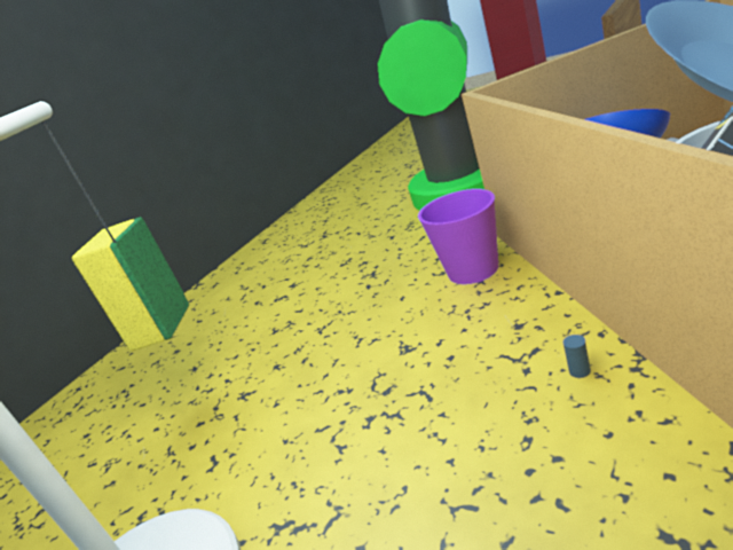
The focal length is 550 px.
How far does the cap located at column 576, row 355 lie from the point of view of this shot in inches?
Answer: Approximately 15.5 inches.
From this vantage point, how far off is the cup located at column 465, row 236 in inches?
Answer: Approximately 21.1 inches.
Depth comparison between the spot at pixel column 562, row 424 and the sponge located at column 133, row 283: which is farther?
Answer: The sponge located at column 133, row 283.
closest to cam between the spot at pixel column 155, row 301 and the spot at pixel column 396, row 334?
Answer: The spot at pixel column 155, row 301.
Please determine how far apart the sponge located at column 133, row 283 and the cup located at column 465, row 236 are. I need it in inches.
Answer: Approximately 12.0 inches.
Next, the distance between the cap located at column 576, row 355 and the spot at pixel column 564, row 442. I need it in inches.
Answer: Approximately 2.6 inches.
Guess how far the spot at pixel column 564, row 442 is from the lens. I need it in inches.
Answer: Approximately 14.1 inches.
